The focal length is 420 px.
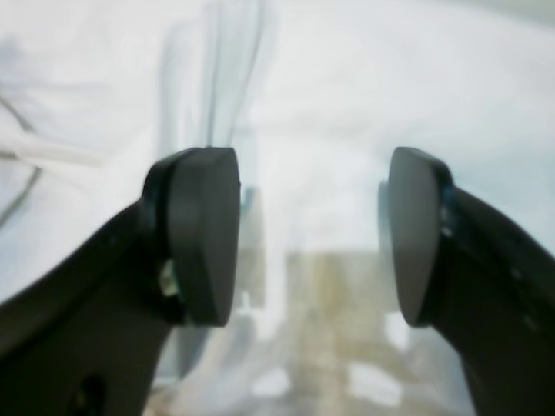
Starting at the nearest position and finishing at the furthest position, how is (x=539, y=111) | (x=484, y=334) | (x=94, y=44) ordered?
(x=484, y=334)
(x=539, y=111)
(x=94, y=44)

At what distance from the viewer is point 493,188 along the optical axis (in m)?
0.164

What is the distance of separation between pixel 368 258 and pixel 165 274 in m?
0.105

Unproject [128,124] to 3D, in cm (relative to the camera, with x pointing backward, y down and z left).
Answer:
(-21.1, -4.0, 7.0)

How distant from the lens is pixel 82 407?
70 mm

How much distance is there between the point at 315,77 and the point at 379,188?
0.058 metres

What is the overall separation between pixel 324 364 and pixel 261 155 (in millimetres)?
94

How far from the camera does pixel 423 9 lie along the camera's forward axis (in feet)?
0.581

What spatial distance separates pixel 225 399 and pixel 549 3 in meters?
0.215

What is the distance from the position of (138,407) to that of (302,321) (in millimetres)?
100

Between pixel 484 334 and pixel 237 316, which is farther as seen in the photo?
pixel 237 316

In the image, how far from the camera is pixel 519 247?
0.225 ft

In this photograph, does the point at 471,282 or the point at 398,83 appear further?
the point at 398,83

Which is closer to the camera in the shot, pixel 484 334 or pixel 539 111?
pixel 484 334

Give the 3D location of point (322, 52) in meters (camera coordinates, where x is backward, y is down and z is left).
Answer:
(-0.188, -0.070, -0.021)

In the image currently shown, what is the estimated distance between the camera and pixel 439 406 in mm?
163

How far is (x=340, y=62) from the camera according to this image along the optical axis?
185 millimetres

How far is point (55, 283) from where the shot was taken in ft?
0.242

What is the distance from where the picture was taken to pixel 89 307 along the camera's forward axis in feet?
0.230

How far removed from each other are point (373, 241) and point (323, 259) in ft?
0.075

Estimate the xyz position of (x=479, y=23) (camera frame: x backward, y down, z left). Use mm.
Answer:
(-170, -80, -87)

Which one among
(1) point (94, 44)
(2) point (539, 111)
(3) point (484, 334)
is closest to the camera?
(3) point (484, 334)

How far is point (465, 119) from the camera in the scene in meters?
0.169
